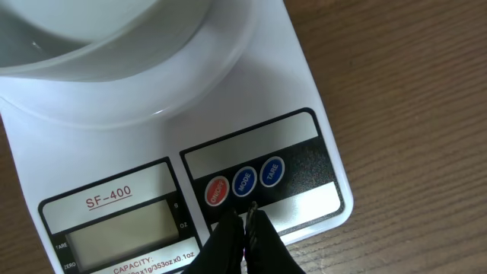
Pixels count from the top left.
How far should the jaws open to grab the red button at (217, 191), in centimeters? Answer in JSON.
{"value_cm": 1.1}
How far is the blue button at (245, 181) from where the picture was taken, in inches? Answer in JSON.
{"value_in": 4.7}
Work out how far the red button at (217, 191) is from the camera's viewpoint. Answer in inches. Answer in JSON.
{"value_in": 4.7}
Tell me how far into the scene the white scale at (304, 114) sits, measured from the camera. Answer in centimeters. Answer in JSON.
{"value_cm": 12.0}
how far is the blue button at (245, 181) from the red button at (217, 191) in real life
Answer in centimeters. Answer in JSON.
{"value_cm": 1.5}
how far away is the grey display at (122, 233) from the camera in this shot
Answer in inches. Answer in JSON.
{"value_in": 4.7}
